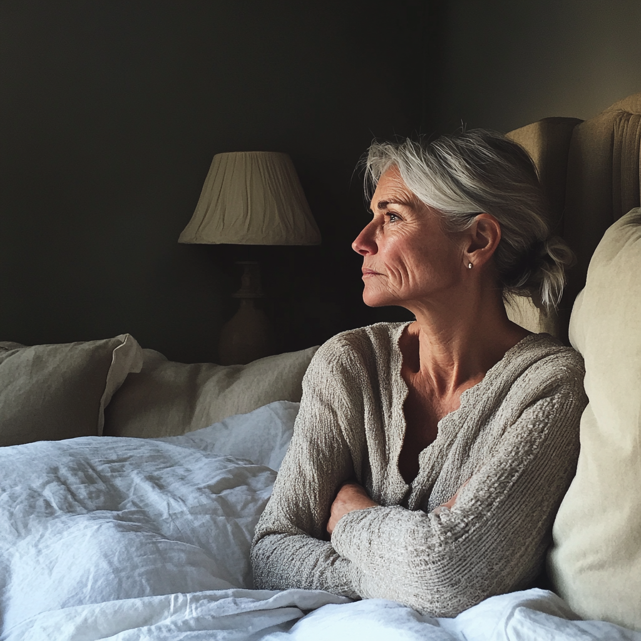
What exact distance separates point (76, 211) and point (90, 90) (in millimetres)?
423

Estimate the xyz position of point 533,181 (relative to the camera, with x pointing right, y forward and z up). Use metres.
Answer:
(0.34, 1.12, 0.22)

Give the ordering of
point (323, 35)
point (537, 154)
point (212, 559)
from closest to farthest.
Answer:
point (212, 559) → point (537, 154) → point (323, 35)

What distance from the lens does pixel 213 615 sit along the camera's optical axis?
2.72 feet

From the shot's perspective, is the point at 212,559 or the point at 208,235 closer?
the point at 212,559

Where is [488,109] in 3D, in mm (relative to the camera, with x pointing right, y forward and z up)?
(542, 2246, 679)

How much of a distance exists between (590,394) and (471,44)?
1817mm

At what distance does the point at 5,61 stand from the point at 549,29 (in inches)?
67.4

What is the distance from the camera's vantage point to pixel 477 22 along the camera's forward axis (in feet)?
7.52

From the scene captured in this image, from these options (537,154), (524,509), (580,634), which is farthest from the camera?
(537,154)

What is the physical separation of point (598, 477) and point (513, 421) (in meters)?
0.19

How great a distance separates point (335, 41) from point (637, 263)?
2174mm

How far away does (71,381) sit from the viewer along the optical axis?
1.77m

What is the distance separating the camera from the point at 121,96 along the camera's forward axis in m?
2.47

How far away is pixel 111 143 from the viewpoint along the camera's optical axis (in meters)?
2.47

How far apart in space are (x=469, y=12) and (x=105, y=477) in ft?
6.32

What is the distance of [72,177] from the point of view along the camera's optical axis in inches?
95.7

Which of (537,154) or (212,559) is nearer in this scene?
(212,559)

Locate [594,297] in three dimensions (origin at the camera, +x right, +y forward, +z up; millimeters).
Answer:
(343, 873, 29)

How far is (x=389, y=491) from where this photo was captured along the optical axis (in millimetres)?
1069

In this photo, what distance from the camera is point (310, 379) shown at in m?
1.17

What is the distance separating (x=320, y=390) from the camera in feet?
3.75

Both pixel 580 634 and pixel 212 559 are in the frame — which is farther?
pixel 212 559
